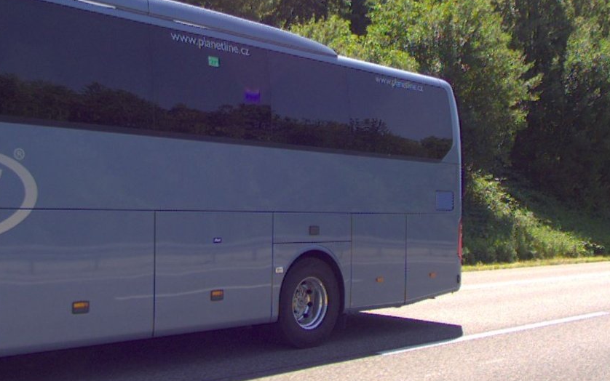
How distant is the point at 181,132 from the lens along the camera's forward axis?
7.06 meters

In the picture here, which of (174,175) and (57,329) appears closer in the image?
(57,329)

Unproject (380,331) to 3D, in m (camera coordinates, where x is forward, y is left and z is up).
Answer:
(9.54, -0.97, -1.78)

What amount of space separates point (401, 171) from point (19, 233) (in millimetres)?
5333

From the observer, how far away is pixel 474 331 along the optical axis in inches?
377

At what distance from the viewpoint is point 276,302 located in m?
7.94

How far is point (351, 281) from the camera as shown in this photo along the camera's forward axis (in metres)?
8.91

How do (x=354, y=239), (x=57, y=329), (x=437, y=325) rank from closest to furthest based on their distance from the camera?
(x=57, y=329), (x=354, y=239), (x=437, y=325)

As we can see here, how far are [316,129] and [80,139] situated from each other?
3248mm

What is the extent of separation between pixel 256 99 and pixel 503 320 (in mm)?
5237

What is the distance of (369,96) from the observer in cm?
942

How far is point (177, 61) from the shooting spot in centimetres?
735

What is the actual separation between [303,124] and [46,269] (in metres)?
3.61

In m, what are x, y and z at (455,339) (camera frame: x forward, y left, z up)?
(8.94, -1.79, -1.74)

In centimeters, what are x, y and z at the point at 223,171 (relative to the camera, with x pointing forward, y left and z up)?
(746, 85, 18)

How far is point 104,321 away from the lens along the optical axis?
6348 millimetres

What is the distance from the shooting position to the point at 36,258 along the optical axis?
5.90 metres

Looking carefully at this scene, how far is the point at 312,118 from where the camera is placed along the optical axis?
8.66 meters

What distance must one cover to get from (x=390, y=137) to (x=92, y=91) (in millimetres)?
4404

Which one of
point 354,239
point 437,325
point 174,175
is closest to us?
point 174,175

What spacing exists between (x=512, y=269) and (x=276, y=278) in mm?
15086

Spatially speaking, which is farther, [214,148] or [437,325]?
[437,325]

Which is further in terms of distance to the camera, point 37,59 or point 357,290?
point 357,290
